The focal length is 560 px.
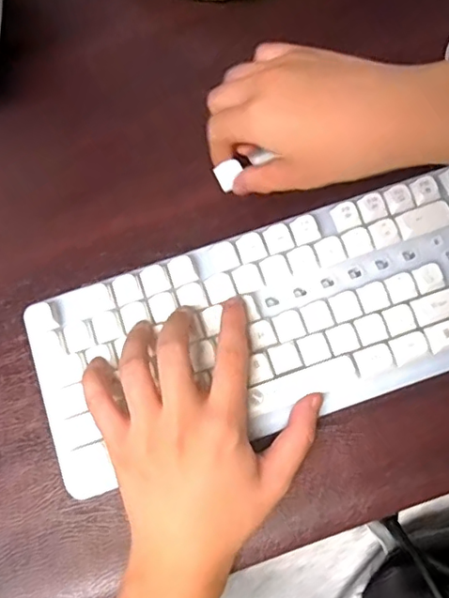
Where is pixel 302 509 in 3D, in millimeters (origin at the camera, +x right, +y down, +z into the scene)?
(47, 125, 332)

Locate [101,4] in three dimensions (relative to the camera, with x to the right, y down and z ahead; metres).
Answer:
(-0.101, -0.242, 0.471)

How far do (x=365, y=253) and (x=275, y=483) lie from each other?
6.15 inches

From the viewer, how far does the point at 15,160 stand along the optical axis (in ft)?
1.369

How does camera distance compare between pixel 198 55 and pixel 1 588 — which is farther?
pixel 198 55

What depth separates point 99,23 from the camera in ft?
1.504

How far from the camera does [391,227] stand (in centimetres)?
36.1

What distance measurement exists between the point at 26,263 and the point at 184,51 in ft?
0.676

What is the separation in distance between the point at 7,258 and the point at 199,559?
0.243m

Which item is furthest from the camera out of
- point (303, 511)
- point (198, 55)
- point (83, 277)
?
point (198, 55)

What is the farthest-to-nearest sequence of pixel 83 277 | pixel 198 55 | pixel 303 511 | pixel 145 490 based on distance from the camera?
pixel 198 55, pixel 83 277, pixel 303 511, pixel 145 490

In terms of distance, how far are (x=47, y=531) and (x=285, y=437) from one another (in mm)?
155

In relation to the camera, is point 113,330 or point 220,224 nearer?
point 113,330

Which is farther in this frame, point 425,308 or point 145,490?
point 425,308

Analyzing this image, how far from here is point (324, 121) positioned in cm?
29.5

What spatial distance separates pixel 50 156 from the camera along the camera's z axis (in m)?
0.419

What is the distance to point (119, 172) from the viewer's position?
0.420 m

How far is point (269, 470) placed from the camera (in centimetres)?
31.5

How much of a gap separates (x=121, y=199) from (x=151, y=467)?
20.3 centimetres

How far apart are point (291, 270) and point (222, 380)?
9.4 centimetres

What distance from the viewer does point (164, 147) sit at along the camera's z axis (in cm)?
42.5

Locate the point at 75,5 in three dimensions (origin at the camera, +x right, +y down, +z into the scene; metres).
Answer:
(-0.122, -0.242, 0.471)

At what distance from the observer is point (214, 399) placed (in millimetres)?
304
